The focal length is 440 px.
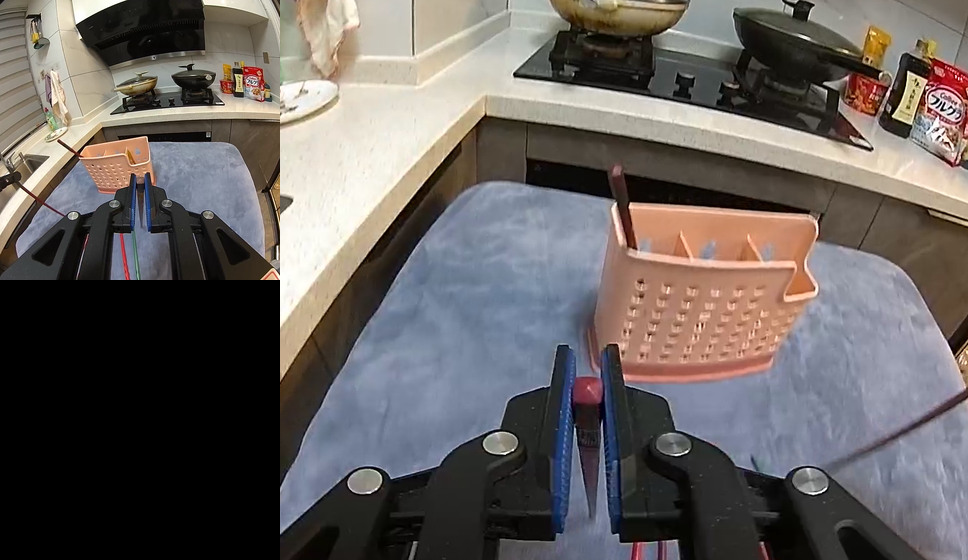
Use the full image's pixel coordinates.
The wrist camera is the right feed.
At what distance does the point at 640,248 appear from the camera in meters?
0.361

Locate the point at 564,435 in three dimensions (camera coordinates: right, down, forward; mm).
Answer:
(-12, 33, 89)

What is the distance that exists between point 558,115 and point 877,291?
22.82 inches

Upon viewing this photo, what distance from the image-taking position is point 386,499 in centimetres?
6.2

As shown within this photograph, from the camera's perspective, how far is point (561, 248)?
1.671ft

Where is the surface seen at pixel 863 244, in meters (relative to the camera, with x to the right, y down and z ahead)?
(0.523, -0.066, 0.865)

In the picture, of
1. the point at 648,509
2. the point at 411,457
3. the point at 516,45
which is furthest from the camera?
the point at 516,45

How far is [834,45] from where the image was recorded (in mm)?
741

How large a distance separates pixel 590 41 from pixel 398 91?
1.480 ft

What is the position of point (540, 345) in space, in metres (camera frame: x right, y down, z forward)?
(-0.076, 0.061, 0.402)

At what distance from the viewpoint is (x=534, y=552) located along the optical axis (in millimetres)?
265

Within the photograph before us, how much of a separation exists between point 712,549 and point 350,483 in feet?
0.204

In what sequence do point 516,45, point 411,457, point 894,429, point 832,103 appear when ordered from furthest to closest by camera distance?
1. point 516,45
2. point 832,103
3. point 894,429
4. point 411,457

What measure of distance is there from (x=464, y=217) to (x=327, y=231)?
0.589 ft

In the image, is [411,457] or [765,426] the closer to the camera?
[411,457]

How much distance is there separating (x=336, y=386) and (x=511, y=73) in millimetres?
686

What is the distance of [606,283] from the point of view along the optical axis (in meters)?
0.347

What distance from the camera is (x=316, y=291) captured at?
328 mm

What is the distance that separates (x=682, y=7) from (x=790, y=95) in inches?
12.84

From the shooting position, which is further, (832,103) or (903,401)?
(832,103)

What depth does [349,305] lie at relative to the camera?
41.1 cm

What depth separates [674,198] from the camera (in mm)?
824

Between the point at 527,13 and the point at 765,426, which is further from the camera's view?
the point at 527,13
